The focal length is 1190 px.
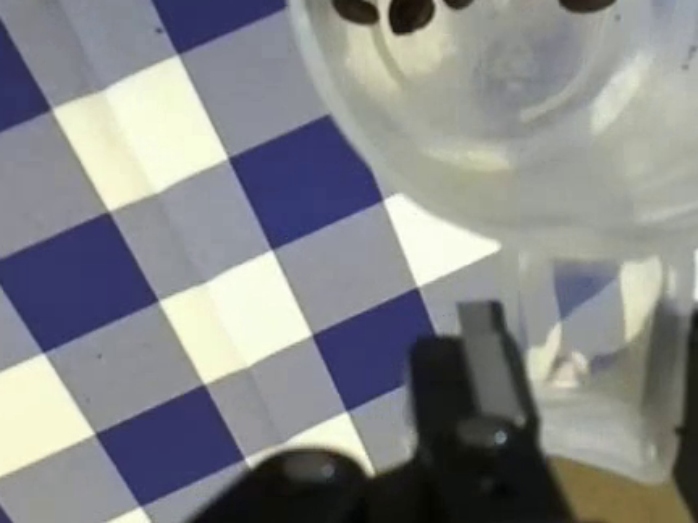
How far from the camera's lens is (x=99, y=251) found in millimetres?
401

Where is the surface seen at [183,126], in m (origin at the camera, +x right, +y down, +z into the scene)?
(-0.054, -0.044, 0.388)

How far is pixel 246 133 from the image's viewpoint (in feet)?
1.293

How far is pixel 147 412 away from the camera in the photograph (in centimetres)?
43.6

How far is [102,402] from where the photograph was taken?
429mm

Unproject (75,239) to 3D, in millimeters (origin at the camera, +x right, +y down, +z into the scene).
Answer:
(-91, -7, 396)

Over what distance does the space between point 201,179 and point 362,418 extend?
12.3cm

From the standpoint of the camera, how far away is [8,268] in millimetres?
395

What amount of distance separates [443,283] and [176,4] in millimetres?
145

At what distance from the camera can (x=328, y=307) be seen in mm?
435

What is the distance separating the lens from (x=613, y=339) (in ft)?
0.530

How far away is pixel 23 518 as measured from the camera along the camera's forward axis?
443mm

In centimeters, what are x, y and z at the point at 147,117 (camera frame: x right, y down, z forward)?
(-6.5, -4.7, 38.4)

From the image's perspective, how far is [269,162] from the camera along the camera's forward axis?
401 millimetres
